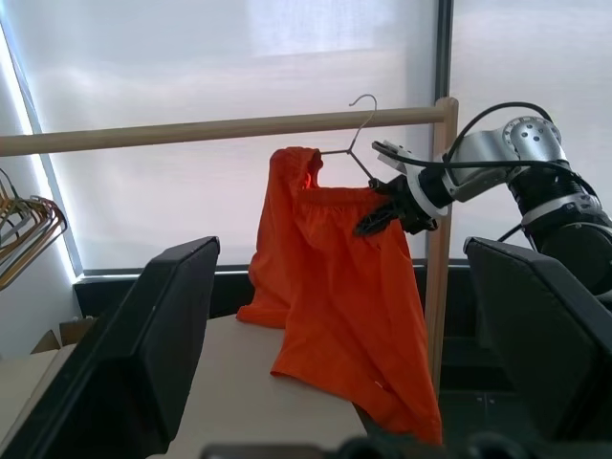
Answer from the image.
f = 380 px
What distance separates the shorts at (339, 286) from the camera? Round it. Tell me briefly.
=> About 54 cm.
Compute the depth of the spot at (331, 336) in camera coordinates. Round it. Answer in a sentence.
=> I'd say 53 cm.
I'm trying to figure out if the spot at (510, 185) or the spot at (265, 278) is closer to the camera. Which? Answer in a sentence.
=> The spot at (510, 185) is in front.
